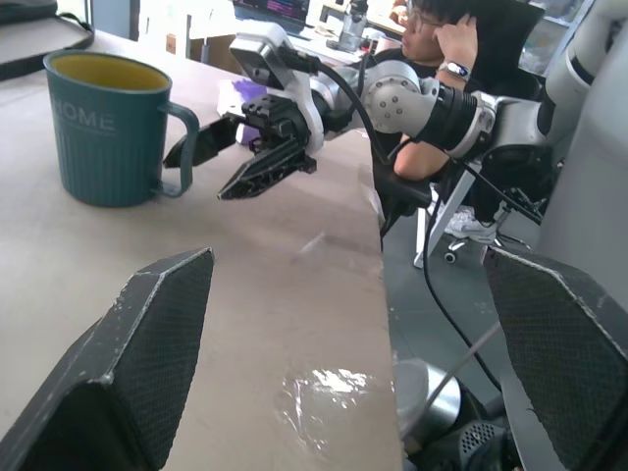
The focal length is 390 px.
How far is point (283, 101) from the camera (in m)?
0.329
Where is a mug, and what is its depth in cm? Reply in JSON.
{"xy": [110, 100], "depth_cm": 25.7}
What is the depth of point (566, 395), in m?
0.071
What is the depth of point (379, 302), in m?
0.307
